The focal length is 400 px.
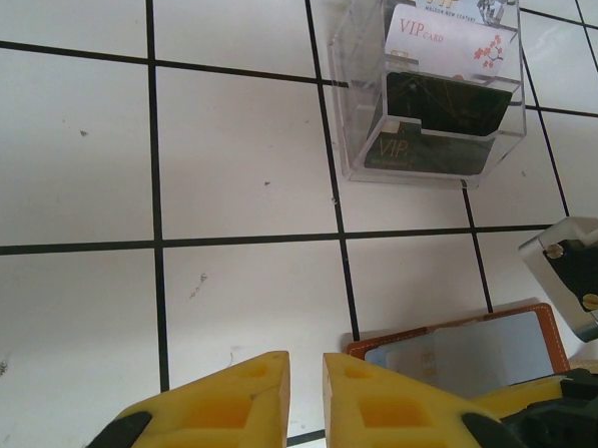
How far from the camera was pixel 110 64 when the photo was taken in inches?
8.11

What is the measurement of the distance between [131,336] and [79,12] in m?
0.169

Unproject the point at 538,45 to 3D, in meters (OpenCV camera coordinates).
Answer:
(0.212, -0.158, 0.348)

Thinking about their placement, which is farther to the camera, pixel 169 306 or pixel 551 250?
pixel 169 306

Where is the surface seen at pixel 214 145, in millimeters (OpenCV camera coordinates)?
(-46, -42, 215)

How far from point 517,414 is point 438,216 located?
0.139 meters

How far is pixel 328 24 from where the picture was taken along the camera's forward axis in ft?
0.874

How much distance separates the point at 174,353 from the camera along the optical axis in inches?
7.16

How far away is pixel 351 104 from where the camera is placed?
0.779 ft

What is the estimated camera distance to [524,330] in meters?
0.249

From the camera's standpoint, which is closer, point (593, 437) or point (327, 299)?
point (593, 437)

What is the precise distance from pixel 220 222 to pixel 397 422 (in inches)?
5.97

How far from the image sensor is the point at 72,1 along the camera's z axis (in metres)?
0.207

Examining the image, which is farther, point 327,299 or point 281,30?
point 281,30

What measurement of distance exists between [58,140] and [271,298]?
128mm

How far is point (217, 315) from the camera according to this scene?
0.193m

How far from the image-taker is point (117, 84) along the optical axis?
0.205 metres
